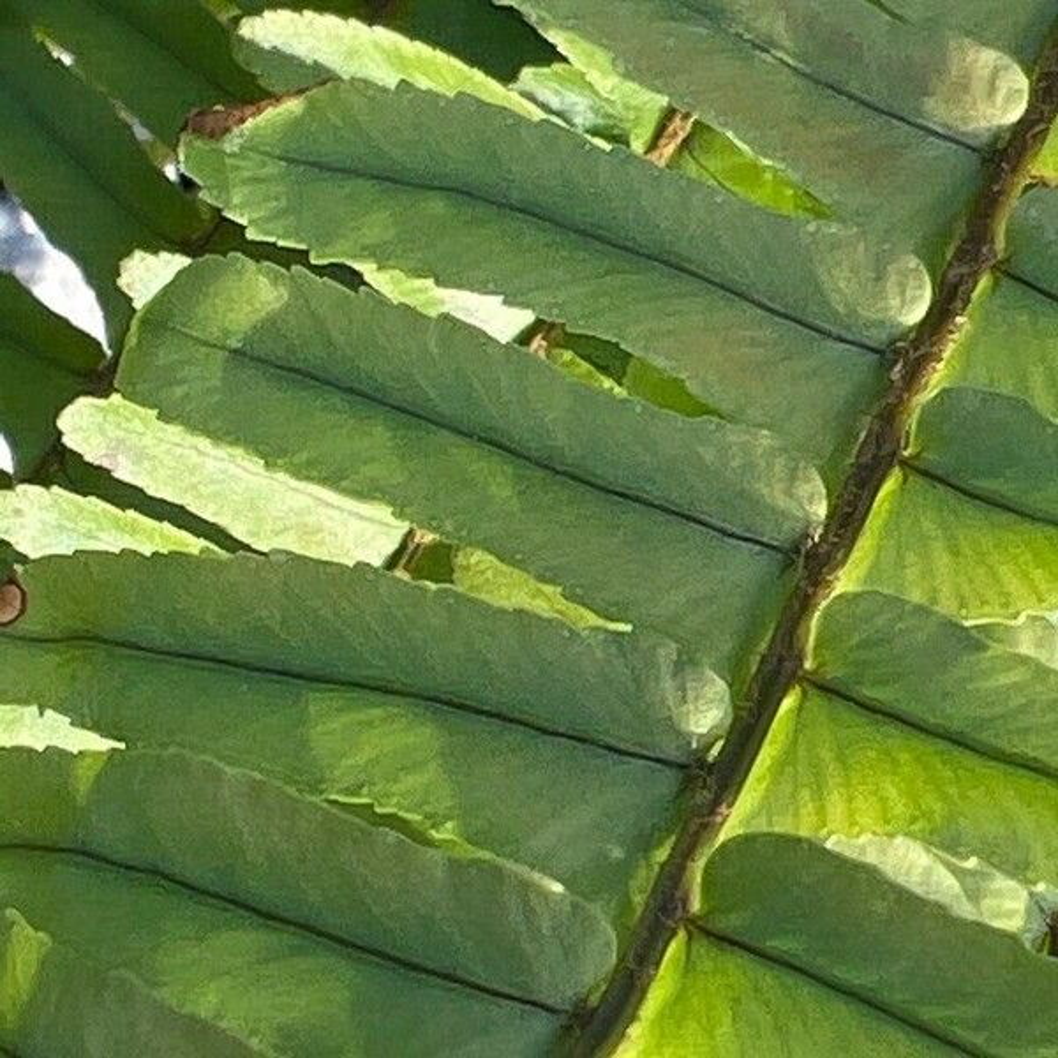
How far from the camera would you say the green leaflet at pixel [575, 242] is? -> around 0.164 m
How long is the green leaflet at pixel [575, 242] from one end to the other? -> around 0.040 m
